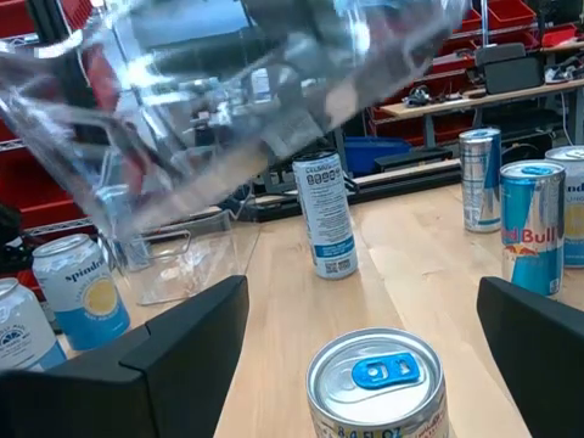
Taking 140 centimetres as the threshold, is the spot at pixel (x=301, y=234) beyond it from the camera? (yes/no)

No.

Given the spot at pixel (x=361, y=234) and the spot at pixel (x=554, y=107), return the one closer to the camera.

The spot at pixel (x=361, y=234).

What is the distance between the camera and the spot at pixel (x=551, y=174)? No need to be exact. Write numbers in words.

Thirty-one centimetres.

